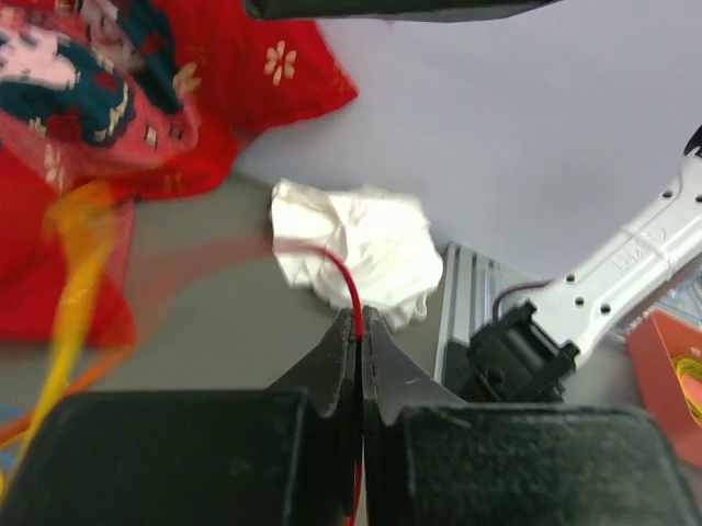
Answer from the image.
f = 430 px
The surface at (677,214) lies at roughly 34 cm from the camera.
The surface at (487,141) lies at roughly 60 cm from the camera.
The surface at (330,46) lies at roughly 58 cm from the camera.
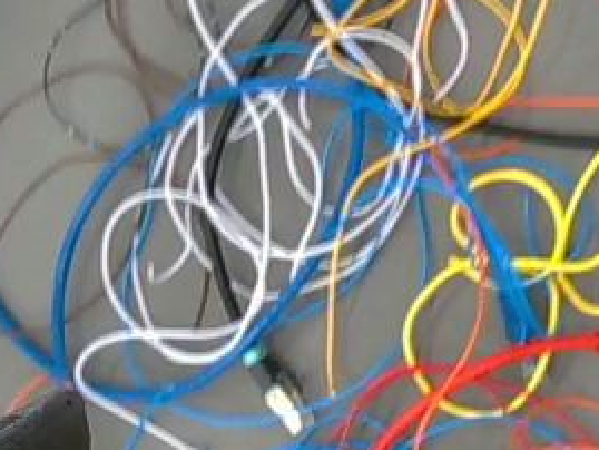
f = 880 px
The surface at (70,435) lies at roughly 14 cm from the camera.
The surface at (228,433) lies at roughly 41 cm from the camera.
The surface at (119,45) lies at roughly 49 cm from the camera.
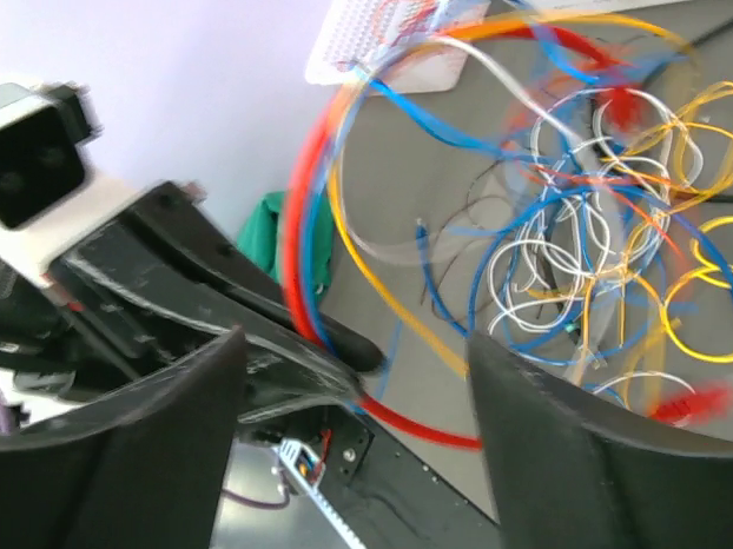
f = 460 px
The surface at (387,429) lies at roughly 53 cm from the camera.
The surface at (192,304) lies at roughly 18 cm from the camera.
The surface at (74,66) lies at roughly 60 cm from the camera.
